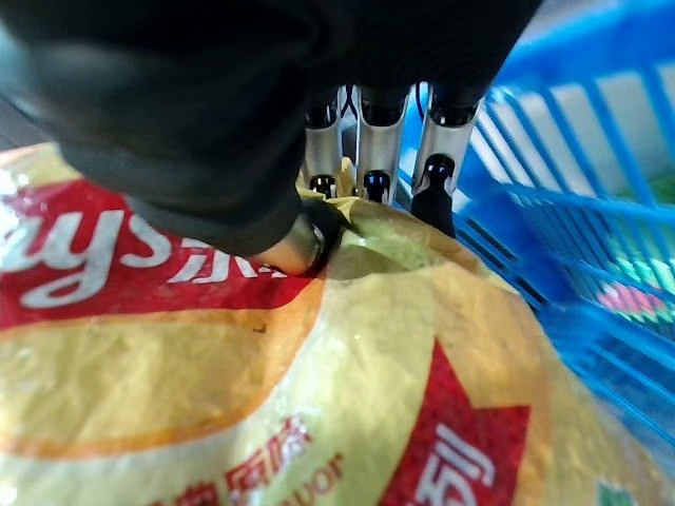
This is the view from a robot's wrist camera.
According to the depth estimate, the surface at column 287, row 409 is 0.063 m from the camera.
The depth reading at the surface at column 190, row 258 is 0.092 m.
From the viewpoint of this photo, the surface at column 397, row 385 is 0.063 m away.
